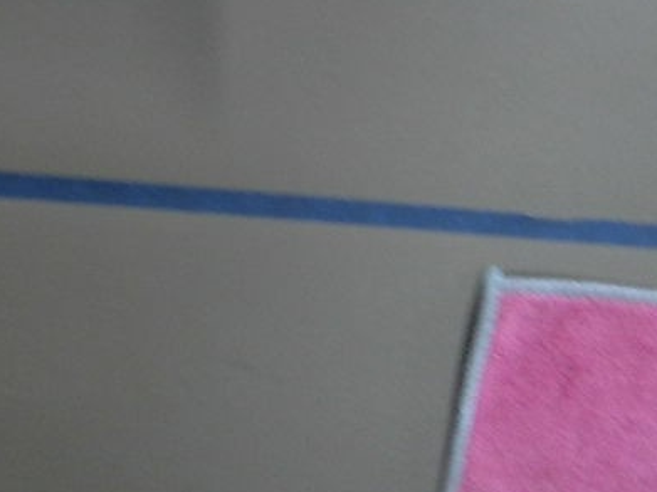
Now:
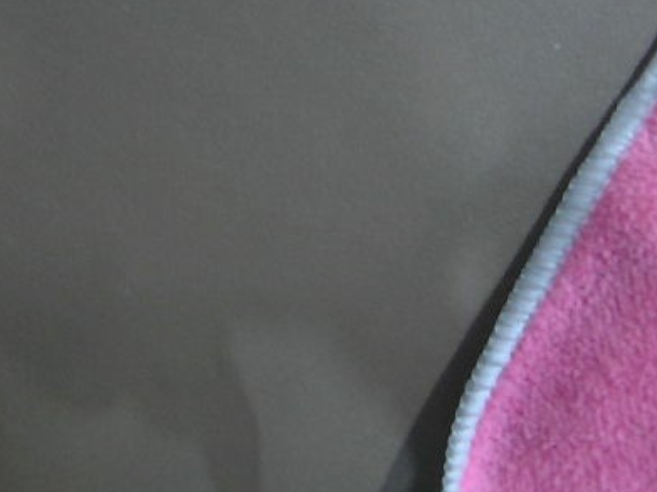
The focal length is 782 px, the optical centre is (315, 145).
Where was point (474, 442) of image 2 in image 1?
out of view
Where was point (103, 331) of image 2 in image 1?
out of view
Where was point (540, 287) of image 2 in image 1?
out of view
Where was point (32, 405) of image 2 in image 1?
out of view
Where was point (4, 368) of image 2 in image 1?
out of view
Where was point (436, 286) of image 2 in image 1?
out of view
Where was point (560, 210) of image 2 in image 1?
out of view
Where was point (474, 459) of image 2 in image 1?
out of view
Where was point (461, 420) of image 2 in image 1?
out of view
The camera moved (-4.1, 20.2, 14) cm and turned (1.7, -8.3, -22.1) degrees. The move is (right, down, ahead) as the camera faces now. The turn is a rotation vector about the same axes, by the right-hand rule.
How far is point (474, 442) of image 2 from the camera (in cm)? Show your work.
Match in image 1: out of view, so can't triangulate
Depth ~ 16.2 cm
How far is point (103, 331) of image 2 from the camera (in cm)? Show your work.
Match in image 1: out of view, so can't triangulate
Depth ~ 17.4 cm
